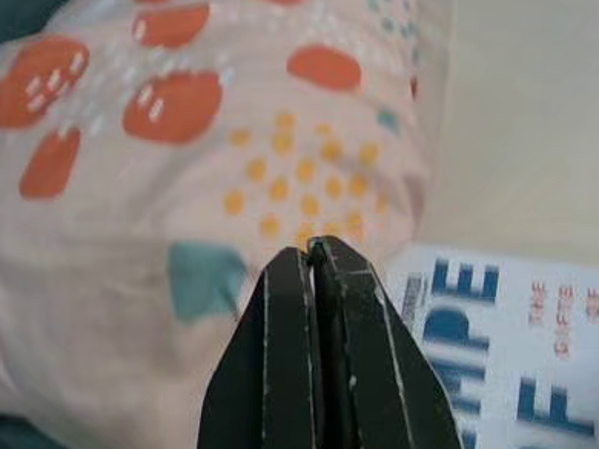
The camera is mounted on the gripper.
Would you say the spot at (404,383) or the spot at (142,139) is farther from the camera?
The spot at (142,139).

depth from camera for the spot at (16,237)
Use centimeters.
Approximately 37.4 centimeters.

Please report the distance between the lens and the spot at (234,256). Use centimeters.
Approximately 34.7 centimeters.

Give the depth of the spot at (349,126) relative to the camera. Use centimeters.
Approximately 40.9 centimeters.

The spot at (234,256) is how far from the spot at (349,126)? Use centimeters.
Approximately 12.5 centimeters.

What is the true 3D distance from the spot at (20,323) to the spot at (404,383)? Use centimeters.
Approximately 35.4 centimeters.

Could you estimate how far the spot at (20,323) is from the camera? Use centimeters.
Approximately 37.2 centimeters.

